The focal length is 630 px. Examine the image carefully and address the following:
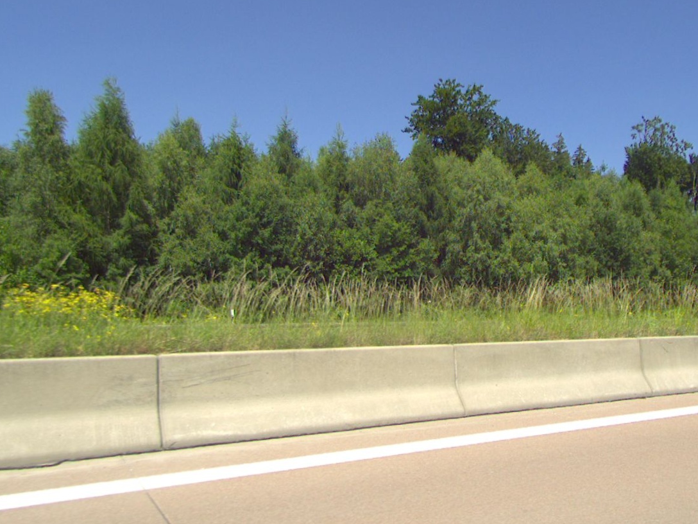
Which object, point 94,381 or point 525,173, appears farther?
point 525,173

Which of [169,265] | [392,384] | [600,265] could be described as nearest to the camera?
[392,384]

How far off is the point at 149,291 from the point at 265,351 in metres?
34.4

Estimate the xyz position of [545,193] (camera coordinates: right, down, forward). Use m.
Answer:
(17.90, -5.93, 57.36)

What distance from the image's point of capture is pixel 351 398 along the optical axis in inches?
268

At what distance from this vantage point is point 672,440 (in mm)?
6148

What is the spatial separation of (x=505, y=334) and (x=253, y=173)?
36.8 meters

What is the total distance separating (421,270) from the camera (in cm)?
4442

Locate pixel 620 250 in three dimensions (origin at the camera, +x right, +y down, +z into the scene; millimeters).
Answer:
(23430, -922, 54079)

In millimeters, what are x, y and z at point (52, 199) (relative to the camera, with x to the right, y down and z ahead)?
(-16745, -3395, 36263)

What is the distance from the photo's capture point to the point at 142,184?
139 ft

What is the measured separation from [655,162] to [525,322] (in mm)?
75303

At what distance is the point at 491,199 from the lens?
47.4 m

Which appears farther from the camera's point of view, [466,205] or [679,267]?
[679,267]

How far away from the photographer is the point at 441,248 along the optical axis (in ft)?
166

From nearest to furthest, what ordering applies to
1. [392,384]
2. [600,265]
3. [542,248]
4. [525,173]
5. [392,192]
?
1. [392,384]
2. [392,192]
3. [542,248]
4. [600,265]
5. [525,173]

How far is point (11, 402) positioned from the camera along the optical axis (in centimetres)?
523

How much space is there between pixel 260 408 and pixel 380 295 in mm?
37507

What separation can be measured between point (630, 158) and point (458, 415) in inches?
3069

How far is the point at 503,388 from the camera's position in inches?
310

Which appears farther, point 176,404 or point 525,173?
point 525,173

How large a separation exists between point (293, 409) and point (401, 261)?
38.3m

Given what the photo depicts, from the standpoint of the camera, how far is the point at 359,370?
695cm
